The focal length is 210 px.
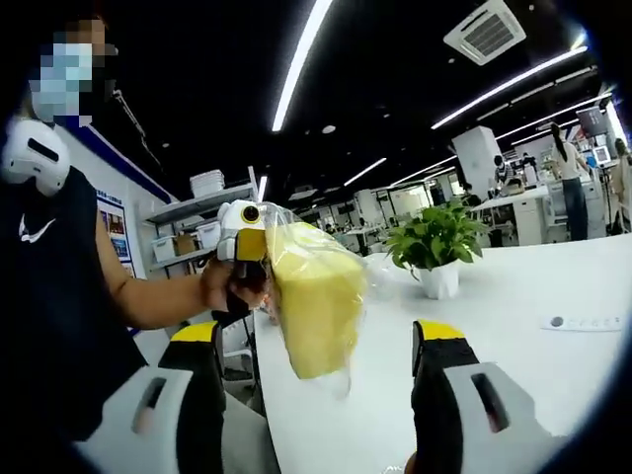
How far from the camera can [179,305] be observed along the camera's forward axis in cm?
28.3

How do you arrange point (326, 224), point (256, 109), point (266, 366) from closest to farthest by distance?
1. point (266, 366)
2. point (256, 109)
3. point (326, 224)

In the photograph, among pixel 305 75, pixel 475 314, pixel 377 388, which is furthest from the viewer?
pixel 305 75

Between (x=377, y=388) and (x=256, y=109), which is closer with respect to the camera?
(x=377, y=388)

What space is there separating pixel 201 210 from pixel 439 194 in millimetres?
5280

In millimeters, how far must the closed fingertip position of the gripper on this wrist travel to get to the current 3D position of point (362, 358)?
443

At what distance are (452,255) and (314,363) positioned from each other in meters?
0.626

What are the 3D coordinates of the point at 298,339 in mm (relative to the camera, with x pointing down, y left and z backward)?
(56, 10, -99)

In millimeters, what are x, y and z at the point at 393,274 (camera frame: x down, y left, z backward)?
(225, -423, -1092)

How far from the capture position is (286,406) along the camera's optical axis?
0.340 metres

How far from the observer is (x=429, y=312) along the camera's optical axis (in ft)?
1.838

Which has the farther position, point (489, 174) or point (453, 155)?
point (453, 155)

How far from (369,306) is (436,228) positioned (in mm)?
412

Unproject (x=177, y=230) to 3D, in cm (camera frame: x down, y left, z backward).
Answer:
(-5.1, 230.9, -287.1)

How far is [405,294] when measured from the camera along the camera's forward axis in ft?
2.531

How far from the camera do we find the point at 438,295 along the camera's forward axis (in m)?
0.611

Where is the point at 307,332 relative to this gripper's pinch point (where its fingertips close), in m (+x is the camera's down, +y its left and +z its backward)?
(-0.005, 0.016, 0.030)

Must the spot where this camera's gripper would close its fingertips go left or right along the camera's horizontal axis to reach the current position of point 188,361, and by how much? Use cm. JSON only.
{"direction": "left", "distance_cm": 6.8}

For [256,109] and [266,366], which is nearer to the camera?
[266,366]

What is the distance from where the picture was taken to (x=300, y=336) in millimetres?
99

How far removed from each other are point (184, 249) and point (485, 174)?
584.5 centimetres

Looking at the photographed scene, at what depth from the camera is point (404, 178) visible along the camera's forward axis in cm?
528.2

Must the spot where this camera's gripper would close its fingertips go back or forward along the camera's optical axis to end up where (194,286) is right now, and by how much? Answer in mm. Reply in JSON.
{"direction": "forward", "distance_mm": 166}

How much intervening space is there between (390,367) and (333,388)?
0.458 feet

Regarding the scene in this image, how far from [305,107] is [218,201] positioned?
1.734m

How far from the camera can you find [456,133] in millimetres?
4034

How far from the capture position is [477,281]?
1.921 feet
